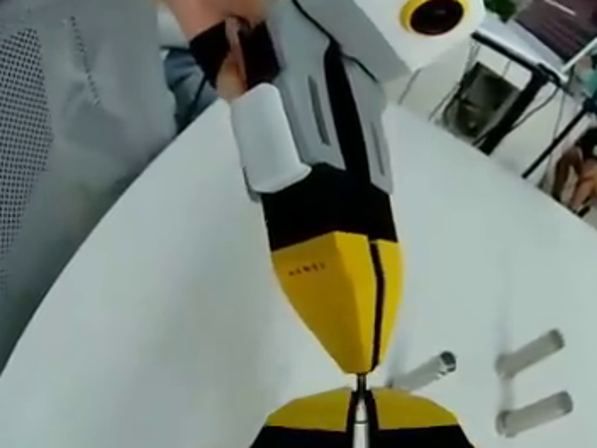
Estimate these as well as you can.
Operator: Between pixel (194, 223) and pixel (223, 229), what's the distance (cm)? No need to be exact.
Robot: 2 centimeters.
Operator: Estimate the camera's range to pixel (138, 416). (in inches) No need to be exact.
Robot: 7 inches.
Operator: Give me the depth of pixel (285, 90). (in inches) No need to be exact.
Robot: 4 inches.
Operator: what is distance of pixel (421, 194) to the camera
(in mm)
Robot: 383 millimeters.
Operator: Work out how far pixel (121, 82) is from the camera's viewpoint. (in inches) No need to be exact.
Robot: 10 inches.
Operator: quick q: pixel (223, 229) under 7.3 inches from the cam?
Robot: No.
